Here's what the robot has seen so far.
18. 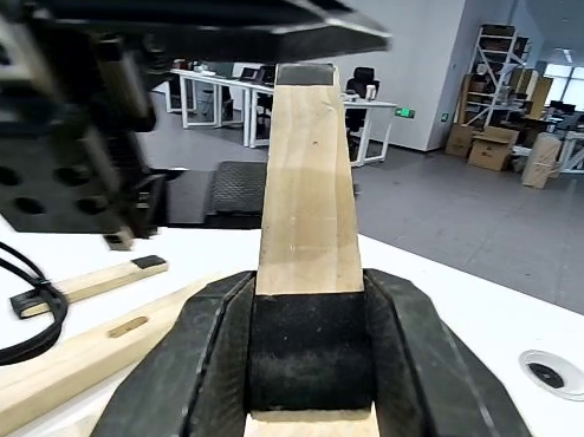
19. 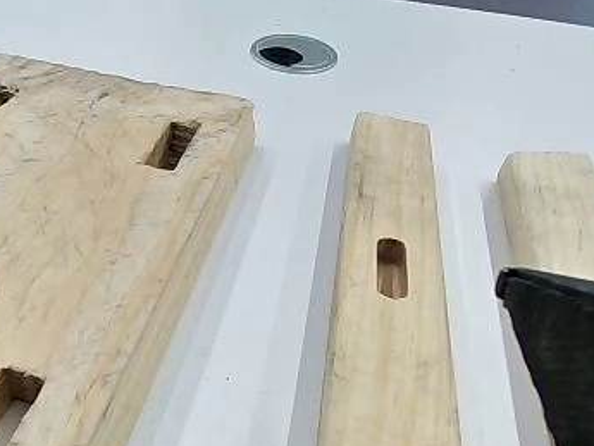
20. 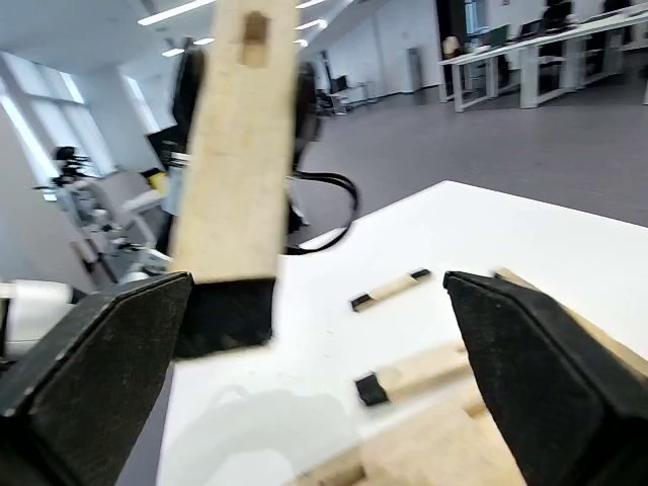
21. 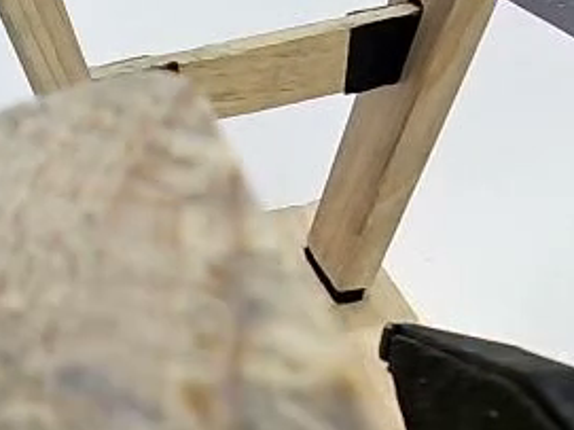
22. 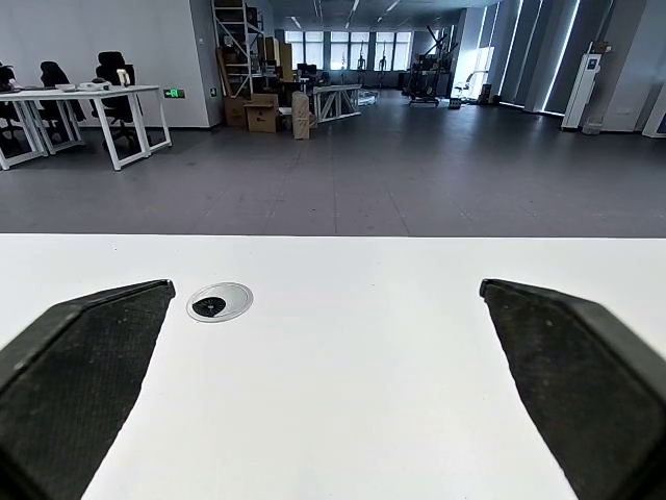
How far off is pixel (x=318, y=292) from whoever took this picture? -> 12.3 in
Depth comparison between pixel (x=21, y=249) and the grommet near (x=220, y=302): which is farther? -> Pixel (x=21, y=249)
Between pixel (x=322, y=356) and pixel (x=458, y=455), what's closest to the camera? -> Pixel (x=458, y=455)
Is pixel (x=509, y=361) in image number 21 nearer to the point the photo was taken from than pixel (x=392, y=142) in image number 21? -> Yes
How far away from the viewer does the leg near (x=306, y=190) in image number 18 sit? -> 4.7 in
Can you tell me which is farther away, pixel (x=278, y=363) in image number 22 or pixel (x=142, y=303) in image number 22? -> Pixel (x=278, y=363) in image number 22
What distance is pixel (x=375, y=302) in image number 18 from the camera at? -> 3.2 in
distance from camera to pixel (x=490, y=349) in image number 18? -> 12.4 in
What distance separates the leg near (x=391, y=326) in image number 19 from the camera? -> 6.5 in
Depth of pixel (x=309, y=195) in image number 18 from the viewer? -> 4.6 in
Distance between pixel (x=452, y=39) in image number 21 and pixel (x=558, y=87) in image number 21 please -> 12.1 in
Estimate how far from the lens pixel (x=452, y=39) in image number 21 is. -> 8.7 in
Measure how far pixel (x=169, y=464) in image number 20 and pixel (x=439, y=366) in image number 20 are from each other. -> 13.2 in
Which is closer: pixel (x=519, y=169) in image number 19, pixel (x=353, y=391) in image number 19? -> Pixel (x=353, y=391) in image number 19
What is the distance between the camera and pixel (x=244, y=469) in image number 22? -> 6.9 in
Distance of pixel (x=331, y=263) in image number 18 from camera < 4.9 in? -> Yes
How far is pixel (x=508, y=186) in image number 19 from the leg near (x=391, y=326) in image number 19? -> 4.5 in
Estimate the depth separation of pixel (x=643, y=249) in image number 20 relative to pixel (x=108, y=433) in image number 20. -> 13.0 in
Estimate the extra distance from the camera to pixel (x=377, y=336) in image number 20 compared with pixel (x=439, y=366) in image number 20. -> 3.9 in
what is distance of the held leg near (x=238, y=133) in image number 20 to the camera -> 6.2 in
